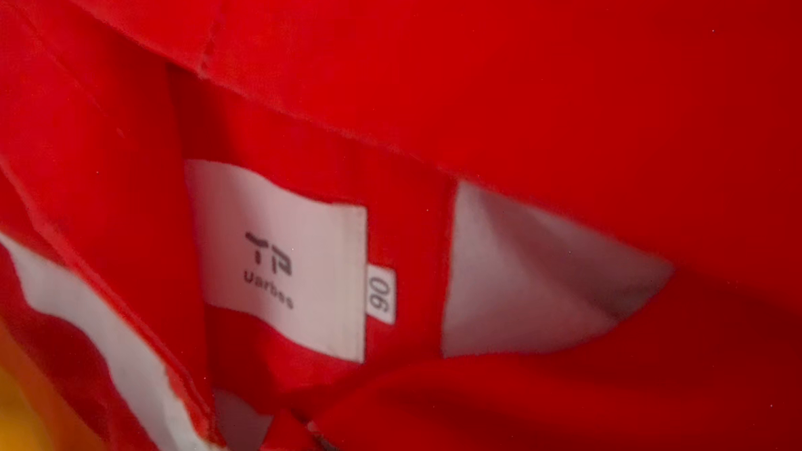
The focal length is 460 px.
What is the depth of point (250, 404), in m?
0.114
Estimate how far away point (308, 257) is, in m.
0.096
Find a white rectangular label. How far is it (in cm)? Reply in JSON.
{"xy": [281, 246], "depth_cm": 9.9}
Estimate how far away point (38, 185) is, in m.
0.084
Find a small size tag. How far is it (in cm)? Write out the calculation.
Position in the image: (380, 277)
Edge pixels: (381, 267), (381, 320)
Size in pixels = 320 − 267 = 53 px
Real size ≈ 1.0 cm
Depth = focal length × real size / size in pixels = 460 × 1.0 / 53 = 8.7 cm
